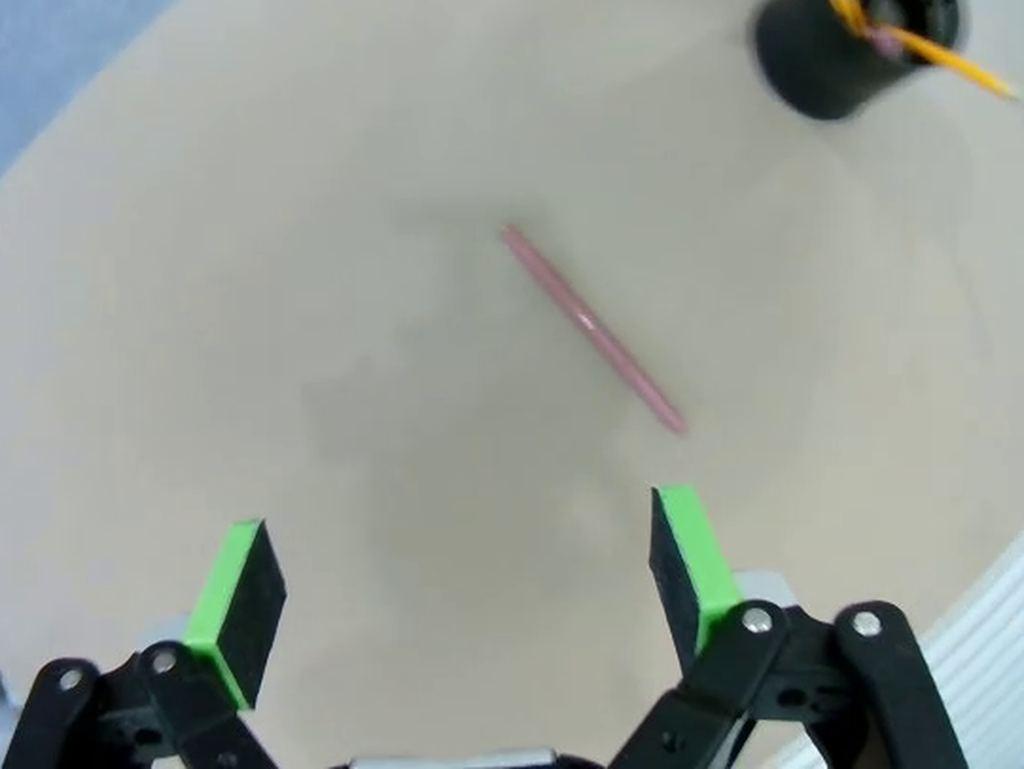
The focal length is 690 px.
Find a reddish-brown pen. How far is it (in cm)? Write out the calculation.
Pixel: (595, 328)
Edges: (505, 227), (684, 432)
Size in the image = sqrt((684 - 505)^2 + (432 - 227)^2) = 272 px
Physical size ≈ 14.4 cm
Depth = focal length * physical size / size in the image = 690 * 14.4 / 272 = 36.5 cm
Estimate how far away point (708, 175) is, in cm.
34.6
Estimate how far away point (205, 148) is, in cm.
36.2
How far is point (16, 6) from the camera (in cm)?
135.1
